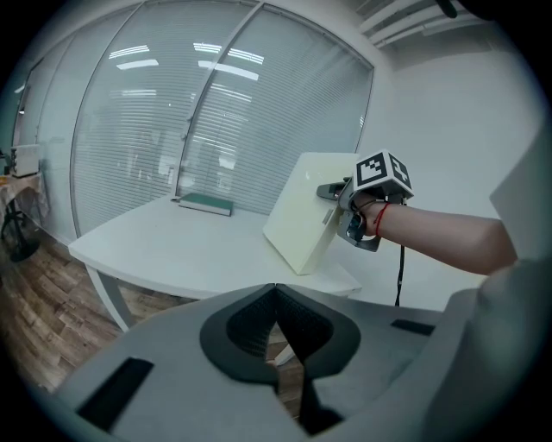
I need to know which of the green book at pixel (x=205, y=205) and the cream slab at pixel (x=306, y=217) is farther from the camera.
1) the green book
2) the cream slab
Answer: 1
please estimate depth for pixel (x=328, y=193)
1) 10.8 inches
2) 6.7 inches
Answer: 1
does pixel (x=208, y=235) sit further than 30 inches away from the lens
1) Yes
2) No
Answer: 2
From this vantage point, how far off is the table at pixel (x=173, y=246)?
1) 23.6 inches
2) 5.1 inches
3) 11.0 inches
4) 2.4 inches
Answer: 3
What's the distance to pixel (x=232, y=193) from the camera position?
1) 9.9 inches
2) 29.2 inches
3) 20.3 inches
4) 14.2 inches
Answer: 2
Tell me the distance from the viewpoint to pixel (x=163, y=233).
1) 127.3 inches
2) 26.4 inches
3) 58.0 inches
4) 12.0 inches
Answer: 4
When you look at this photo, can you tell me which of the two, pixel (x=207, y=161) or pixel (x=323, y=191), is positioned farther away from the camera that took it?
1) pixel (x=207, y=161)
2) pixel (x=323, y=191)
Answer: 1
How far does pixel (x=158, y=189) lie from the point of view of this shot?
1) 50.4 inches
2) 23.8 inches
Answer: 2
